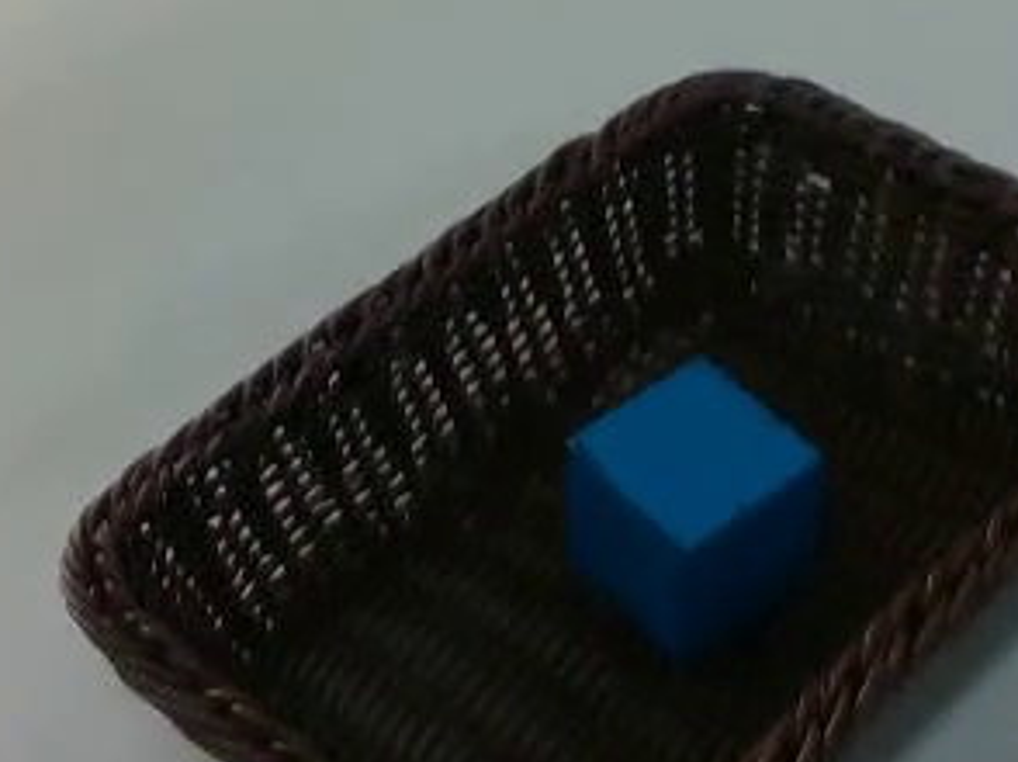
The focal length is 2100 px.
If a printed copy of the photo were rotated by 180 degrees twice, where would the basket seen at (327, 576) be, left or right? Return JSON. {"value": "left"}
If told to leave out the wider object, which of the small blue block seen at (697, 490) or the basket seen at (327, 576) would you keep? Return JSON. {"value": "the small blue block"}
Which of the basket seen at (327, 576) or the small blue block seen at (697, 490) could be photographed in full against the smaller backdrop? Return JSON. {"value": "the small blue block"}
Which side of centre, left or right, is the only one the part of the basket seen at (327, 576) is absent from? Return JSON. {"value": "right"}
